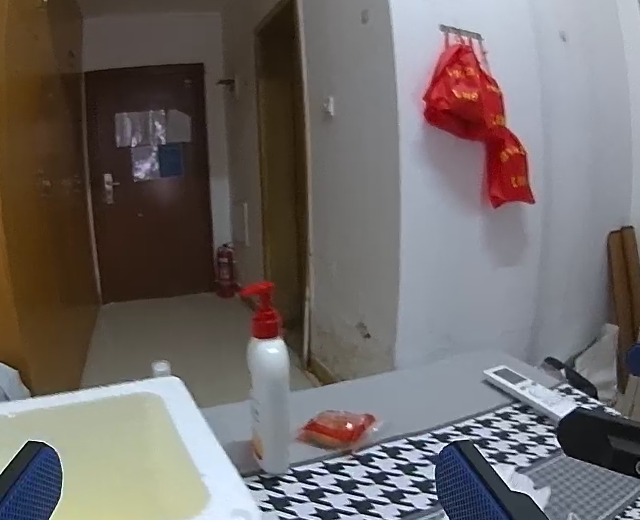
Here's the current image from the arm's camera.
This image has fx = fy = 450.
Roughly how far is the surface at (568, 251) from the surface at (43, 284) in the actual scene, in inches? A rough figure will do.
About 91 inches
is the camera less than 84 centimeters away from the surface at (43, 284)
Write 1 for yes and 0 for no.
0
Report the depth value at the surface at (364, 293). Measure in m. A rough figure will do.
About 1.78 meters
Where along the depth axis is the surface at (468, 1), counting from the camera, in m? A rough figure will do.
About 1.48 meters
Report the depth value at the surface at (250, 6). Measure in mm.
About 2811 millimeters
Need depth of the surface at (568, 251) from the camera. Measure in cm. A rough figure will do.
About 190 centimeters
